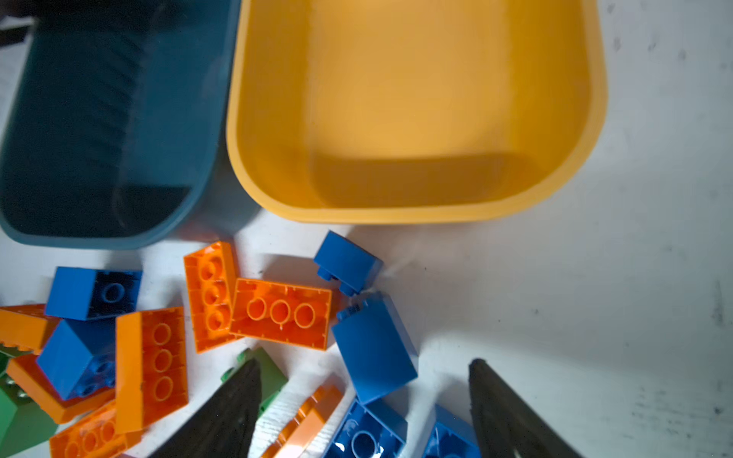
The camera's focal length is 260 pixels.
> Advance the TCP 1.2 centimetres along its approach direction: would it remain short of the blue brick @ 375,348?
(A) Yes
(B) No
A
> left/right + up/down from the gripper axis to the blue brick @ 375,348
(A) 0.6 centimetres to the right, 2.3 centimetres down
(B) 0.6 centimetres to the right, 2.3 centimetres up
A
